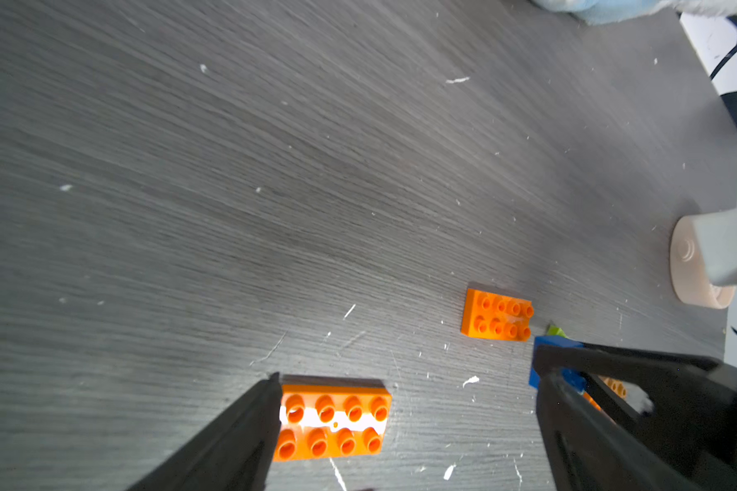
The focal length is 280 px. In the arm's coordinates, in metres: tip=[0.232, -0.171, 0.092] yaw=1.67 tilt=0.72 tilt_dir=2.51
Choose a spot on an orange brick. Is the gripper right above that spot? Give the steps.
Orange brick: at (498, 316)
Going straight down, the gripper lands at: (335, 338)
Error right in the image ~ 0.123 m
Error up in the image ~ 0.002 m
Image right, in the arm's axes = (cos(yaw), sin(yaw)) = (cos(1.67), sin(1.67)) = (-0.099, 0.995)
Image up, in the arm's axes = (-sin(yaw), cos(yaw)) = (-0.995, -0.099)
Move = error right * image right + error up * image up = 0.123 * (-0.099, 0.995) + 0.002 * (-0.995, -0.099) = (-0.014, 0.122) m
Goal = tip + move = (0.232, -0.171) + (-0.014, 0.122) = (0.218, -0.049) m
Distance to move = sqrt((-0.014)**2 + 0.122**2) = 0.123 m
Lined up (within 0.02 m)? 0.123 >= 0.02, so no
